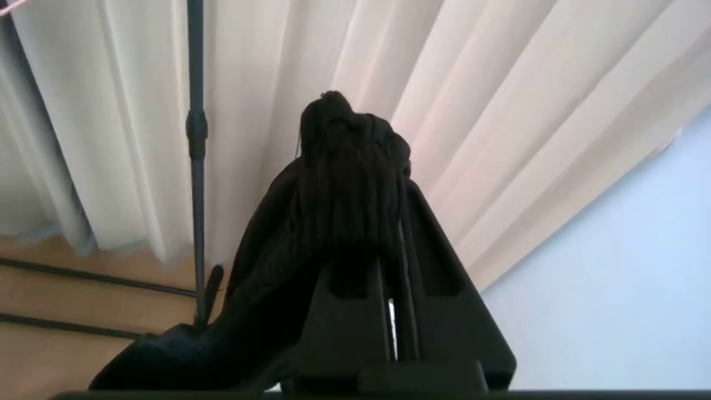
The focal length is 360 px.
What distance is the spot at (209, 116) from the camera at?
80.4 cm

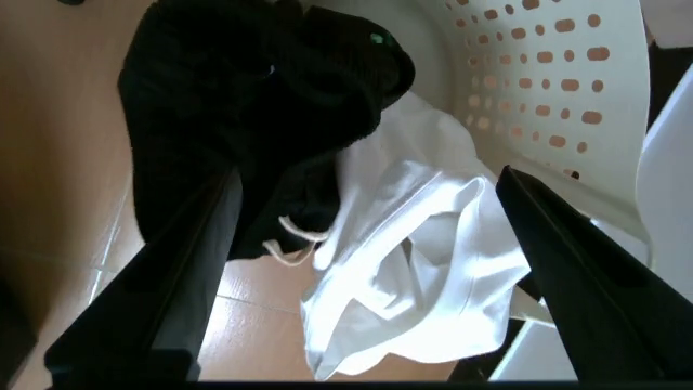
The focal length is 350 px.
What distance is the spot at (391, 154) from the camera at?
35.1 cm

